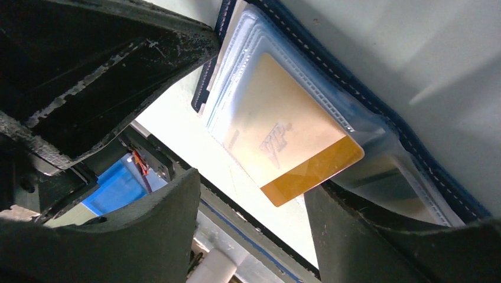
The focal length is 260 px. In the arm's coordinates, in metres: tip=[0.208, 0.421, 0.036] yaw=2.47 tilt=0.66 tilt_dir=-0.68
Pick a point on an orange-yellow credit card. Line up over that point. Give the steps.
Orange-yellow credit card: pixel (291, 147)
Where the gripper would land: (251, 171)
Error right in the image ≈ 0.022 m
Error up in the image ≈ 0.039 m
Image right, in the arm's axes = (cos(yaw), sin(yaw)) = (cos(2.47), sin(2.47)) = (-0.783, 0.622)
Image up, in the arm's axes = (-sin(yaw), cos(yaw)) = (-0.622, -0.783)
Move = error right × image right + error up × image up = 0.022 × (-0.783, 0.622) + 0.039 × (-0.622, -0.783) = (-0.041, -0.017) m
New position = tip + move = (0.208, 0.421) + (-0.041, -0.017) = (0.167, 0.404) m
Length of the move = √((-0.041)² + (-0.017)²) = 0.044 m
Lined up before moving (within 0.02 m)? 0.044 ≥ 0.02, so no
